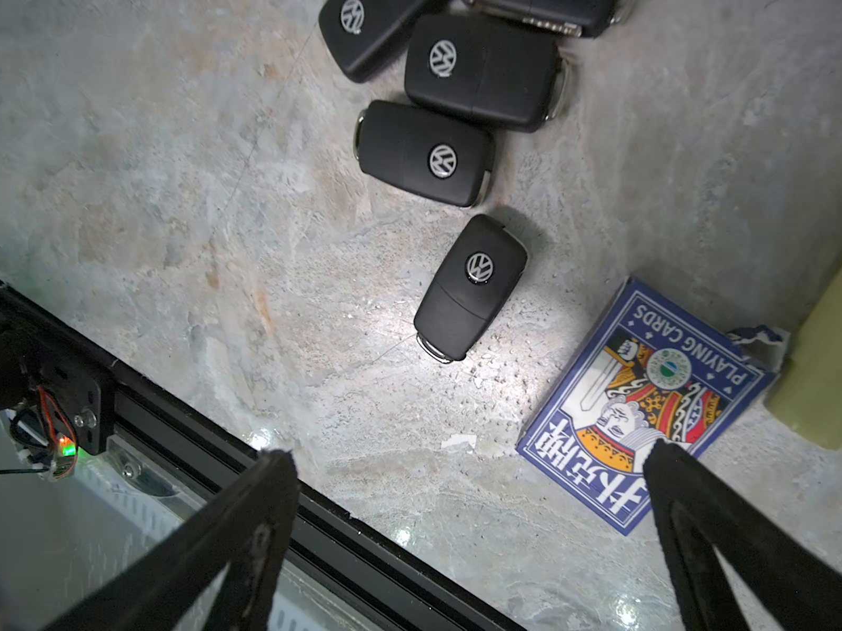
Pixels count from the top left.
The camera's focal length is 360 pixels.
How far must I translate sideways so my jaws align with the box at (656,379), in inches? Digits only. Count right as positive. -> 2.9
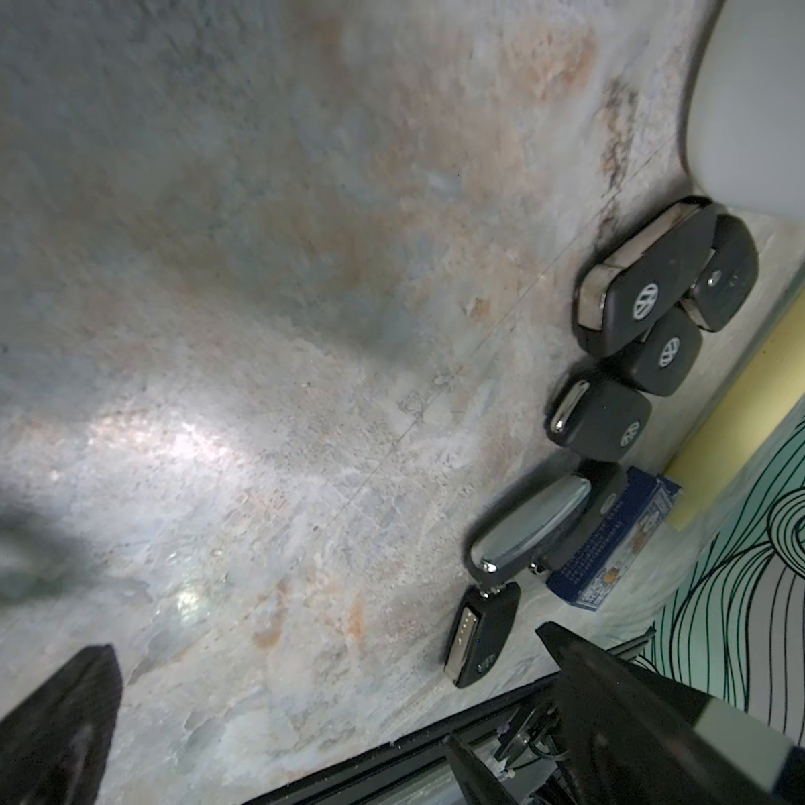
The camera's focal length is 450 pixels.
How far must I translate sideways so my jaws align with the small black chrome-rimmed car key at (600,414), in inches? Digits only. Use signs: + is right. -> 4.3
